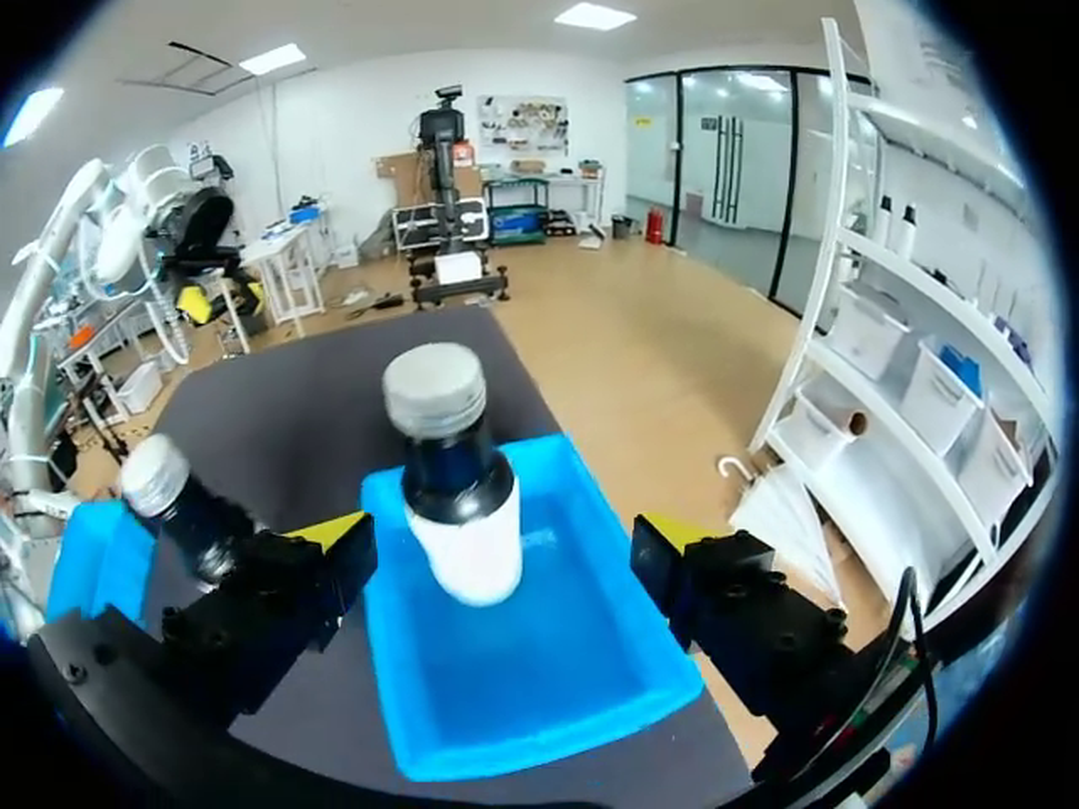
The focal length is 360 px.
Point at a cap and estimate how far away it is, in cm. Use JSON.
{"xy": [432, 386], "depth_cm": 13.3}
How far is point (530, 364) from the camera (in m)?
1.842
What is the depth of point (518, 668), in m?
0.199
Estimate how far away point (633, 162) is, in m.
3.857
